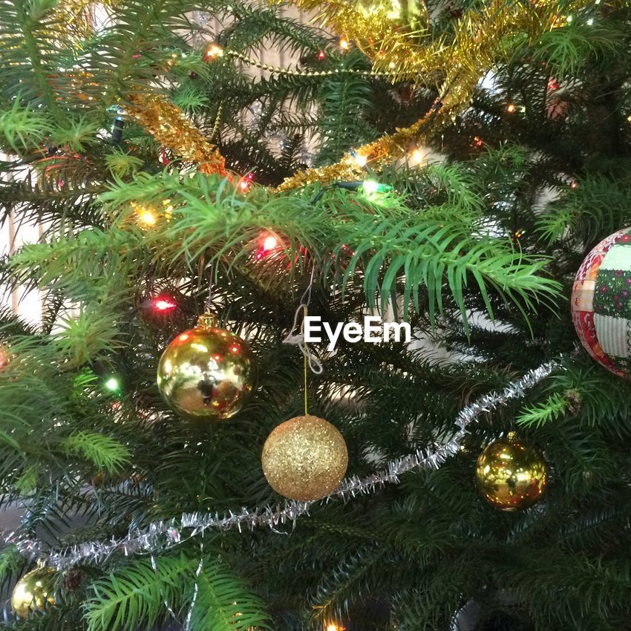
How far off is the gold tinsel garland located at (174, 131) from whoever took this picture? 466 mm.
